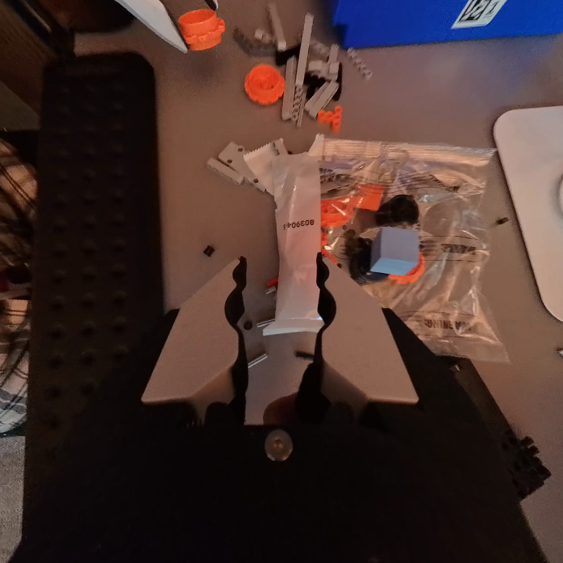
How far are the surface at (334,146) and the surface at (542,378) from each other? Round it. Reply in plain English. The real-world distance between the surface at (334,146) and the surface at (542,378) is approximately 0.28 m.
I'm trying to tell which is farther from the camera, the surface at (100,514) or the surface at (119,234). Reply in plain English. Comparing the surface at (100,514) with the surface at (119,234), the object at greater depth is the surface at (119,234).
Need depth of the surface at (373,418) from the camera. Round it. Reply in plain English. The depth of the surface at (373,418) is 0.06 m.
Give the 3D distance separating the surface at (492,1) and the surface at (373,418). Round it. Reply in plain English. distance from the surface at (492,1) to the surface at (373,418) is roughly 0.40 m
